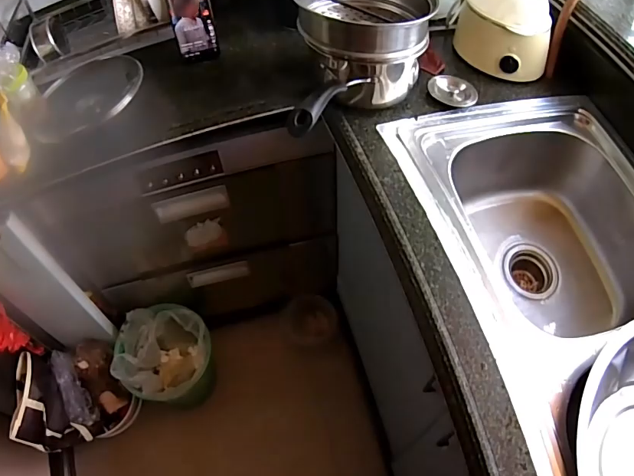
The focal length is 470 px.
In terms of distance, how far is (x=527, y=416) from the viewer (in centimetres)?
47.1

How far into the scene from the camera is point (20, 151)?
0.706 m

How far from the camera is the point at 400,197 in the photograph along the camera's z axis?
0.636 meters

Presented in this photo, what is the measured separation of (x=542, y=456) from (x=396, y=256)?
11.86 inches

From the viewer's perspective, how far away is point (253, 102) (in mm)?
770

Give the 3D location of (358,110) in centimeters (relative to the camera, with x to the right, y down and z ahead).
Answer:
(6.9, -20.6, 74.1)

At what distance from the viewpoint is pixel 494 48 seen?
30.25 inches

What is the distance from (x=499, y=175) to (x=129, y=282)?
2.768 ft

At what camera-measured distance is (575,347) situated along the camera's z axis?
1.736ft

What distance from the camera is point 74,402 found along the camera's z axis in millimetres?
1082

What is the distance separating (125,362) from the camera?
3.540ft

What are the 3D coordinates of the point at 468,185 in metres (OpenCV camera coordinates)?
(0.285, -0.104, 0.855)

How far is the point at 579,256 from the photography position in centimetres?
78.4

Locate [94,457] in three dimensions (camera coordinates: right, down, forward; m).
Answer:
(-0.649, 0.633, 1.160)
